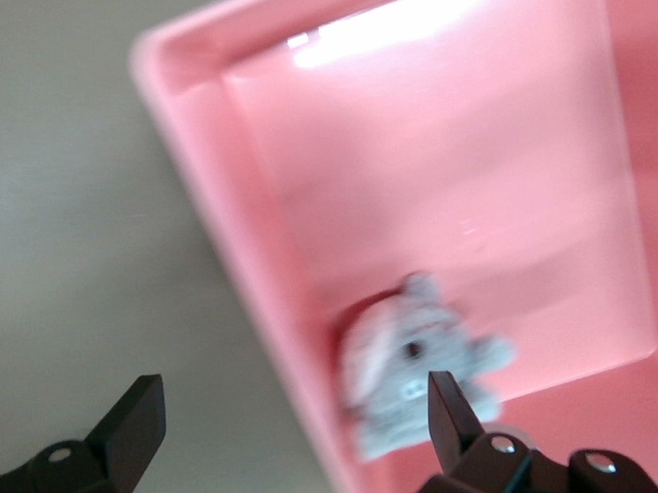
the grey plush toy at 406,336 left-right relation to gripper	Right.
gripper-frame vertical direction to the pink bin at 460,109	Up.
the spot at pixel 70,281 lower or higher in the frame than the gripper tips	Higher.
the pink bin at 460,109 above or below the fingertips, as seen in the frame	Above.
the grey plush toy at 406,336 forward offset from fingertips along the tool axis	8.8 cm.
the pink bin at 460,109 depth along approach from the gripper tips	12.1 cm.
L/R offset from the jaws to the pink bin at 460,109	Right by 9.4 cm.
